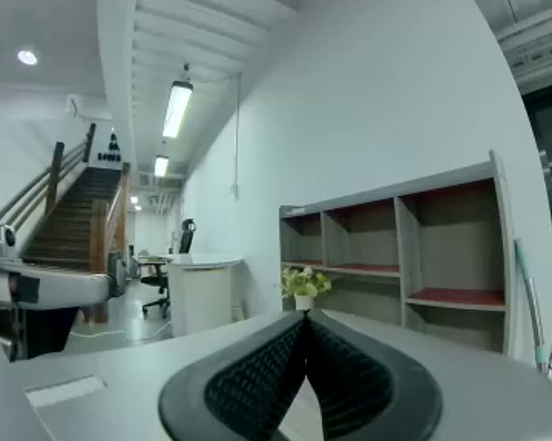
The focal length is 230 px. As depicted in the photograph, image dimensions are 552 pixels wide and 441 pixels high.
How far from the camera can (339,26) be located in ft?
2.958

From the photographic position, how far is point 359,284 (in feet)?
2.682

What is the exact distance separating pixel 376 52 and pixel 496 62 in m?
0.476

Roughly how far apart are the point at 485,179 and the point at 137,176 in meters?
5.100

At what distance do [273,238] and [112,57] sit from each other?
2.117 meters

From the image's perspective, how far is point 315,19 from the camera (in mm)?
1081

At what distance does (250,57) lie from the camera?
192.6 cm

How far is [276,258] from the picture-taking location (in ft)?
4.496

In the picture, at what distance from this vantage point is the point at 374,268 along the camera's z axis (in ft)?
2.196

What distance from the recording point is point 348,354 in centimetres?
8.0

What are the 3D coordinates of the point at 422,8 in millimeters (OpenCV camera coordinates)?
(501, -753, 519)

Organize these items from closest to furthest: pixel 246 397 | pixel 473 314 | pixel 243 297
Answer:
pixel 246 397 → pixel 473 314 → pixel 243 297

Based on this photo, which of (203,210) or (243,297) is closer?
(243,297)

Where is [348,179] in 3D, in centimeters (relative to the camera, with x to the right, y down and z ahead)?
(28.8, -16.0, 87.2)

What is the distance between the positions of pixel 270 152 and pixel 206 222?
68.29 inches

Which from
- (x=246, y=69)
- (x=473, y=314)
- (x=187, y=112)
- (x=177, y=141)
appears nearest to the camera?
(x=473, y=314)

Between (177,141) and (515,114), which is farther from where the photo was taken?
(177,141)

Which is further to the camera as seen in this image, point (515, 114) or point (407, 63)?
point (407, 63)

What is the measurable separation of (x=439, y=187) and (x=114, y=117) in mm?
3523

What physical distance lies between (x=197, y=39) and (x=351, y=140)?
188.8 cm

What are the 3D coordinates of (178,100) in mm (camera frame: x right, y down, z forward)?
(-1021, -1198, 2116)

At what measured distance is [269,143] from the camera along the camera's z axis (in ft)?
4.903

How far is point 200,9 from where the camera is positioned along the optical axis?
1.381 meters
